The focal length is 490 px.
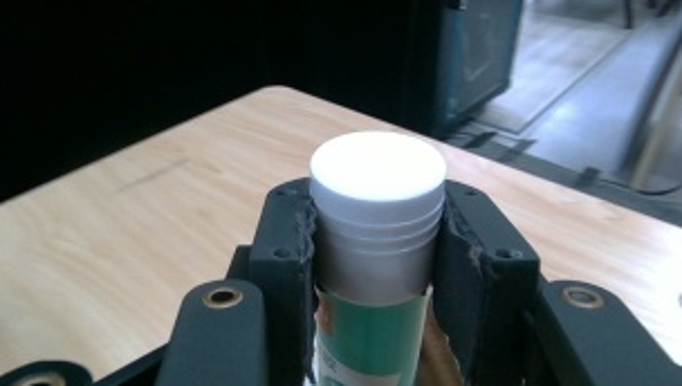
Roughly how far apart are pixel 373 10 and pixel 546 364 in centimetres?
141.4

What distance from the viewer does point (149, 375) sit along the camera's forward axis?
6.7 centimetres

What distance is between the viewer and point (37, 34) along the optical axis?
0.822 meters

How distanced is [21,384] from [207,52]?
1168 millimetres

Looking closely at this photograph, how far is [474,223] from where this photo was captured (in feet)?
0.285

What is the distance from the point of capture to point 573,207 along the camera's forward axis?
44.3 cm

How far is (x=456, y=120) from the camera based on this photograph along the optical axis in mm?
1800

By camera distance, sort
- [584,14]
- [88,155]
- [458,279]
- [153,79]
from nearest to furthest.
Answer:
[458,279] → [88,155] → [153,79] → [584,14]

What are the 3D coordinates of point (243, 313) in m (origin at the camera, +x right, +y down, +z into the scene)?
(-0.013, 0.017, 0.067)

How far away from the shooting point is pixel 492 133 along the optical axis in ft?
6.098

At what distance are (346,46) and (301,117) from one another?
3.002 feet

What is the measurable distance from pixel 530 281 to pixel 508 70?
2.094 meters

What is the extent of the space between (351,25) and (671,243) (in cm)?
116.0

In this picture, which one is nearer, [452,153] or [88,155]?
[452,153]

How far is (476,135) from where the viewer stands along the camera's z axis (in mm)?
1839

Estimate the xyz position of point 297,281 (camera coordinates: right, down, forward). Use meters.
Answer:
(-0.007, 0.014, 0.076)

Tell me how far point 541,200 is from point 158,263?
34.4 centimetres

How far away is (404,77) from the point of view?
147.6 centimetres

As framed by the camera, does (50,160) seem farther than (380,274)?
Yes

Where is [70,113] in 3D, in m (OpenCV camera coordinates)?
(-0.512, -0.151, 0.908)

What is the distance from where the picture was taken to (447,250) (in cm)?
9.1

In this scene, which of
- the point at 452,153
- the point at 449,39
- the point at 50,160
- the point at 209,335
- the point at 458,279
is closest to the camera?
the point at 209,335
